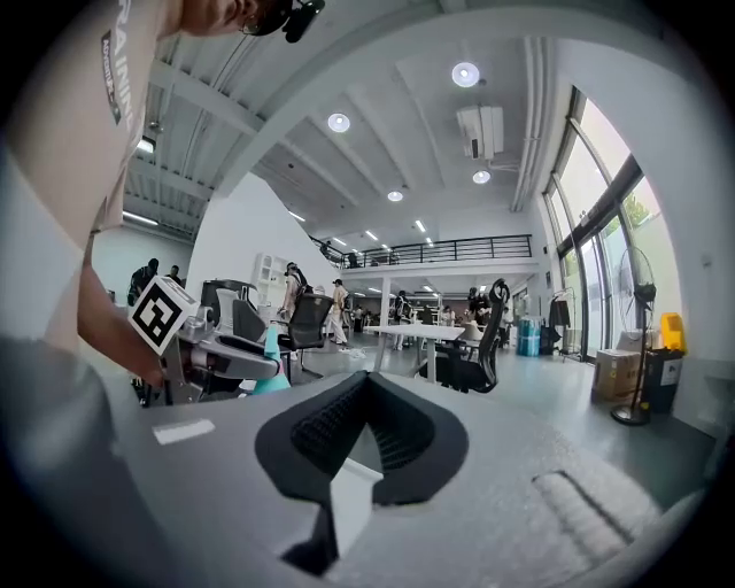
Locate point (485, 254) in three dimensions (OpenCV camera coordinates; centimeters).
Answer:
(391.2, -122.3, 509.9)

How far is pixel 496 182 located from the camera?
4650 millimetres

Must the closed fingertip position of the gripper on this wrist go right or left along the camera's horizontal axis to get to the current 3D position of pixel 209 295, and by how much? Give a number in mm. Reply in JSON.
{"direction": "left", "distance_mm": 2093}

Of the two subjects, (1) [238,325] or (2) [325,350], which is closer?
(1) [238,325]

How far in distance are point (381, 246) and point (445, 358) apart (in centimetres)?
788.2

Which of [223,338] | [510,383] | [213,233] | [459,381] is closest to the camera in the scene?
[223,338]

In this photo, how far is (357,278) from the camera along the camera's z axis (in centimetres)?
703.1

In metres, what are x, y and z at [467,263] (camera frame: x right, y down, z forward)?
(3.298, -0.906, 5.235)

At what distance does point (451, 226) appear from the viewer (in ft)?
19.188

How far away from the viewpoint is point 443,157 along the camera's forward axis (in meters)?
4.522

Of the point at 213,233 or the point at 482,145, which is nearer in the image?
the point at 213,233

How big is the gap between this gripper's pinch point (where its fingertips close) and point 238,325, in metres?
1.592

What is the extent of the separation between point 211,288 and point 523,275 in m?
7.782

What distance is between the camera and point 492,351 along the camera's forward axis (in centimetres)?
108.2

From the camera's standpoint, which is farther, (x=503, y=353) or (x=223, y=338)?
(x=503, y=353)

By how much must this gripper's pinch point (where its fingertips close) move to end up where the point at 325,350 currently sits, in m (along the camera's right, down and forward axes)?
(-0.858, 1.174, 3.298)

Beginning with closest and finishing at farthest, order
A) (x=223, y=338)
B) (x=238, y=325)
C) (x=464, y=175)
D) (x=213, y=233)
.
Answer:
(x=223, y=338) < (x=238, y=325) < (x=213, y=233) < (x=464, y=175)

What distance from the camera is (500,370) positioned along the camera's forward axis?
2418 millimetres

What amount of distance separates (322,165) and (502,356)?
8.105 m

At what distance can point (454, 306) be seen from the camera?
7.708 m

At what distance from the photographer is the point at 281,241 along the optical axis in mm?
3938

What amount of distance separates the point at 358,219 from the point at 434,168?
386.9 centimetres

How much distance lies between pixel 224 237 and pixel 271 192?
170.2 centimetres

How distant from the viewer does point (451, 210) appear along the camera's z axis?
19.317ft

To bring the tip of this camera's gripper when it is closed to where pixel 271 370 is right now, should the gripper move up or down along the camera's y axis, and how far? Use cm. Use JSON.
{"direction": "down", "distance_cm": 4.6}

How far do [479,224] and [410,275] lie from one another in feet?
10.114

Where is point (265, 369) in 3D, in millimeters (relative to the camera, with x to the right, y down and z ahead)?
(-125, 96, 185)
